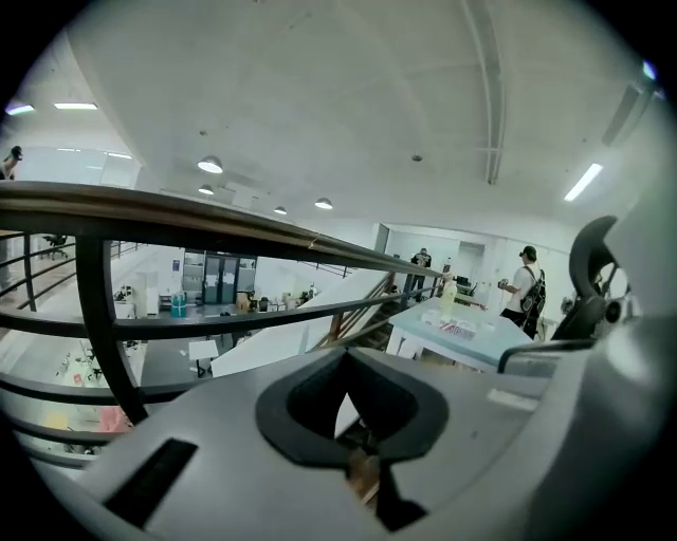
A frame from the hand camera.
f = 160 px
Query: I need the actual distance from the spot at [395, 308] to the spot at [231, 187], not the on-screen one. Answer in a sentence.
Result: The direct distance between the spot at [395, 308] and the spot at [231, 187] works out to 6.62 meters.
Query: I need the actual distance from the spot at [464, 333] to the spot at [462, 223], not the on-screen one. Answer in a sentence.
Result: The direct distance between the spot at [464, 333] and the spot at [462, 223] works out to 3.59 meters.
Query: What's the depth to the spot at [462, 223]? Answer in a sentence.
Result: The distance between the lens and the spot at [462, 223] is 3.03 meters.
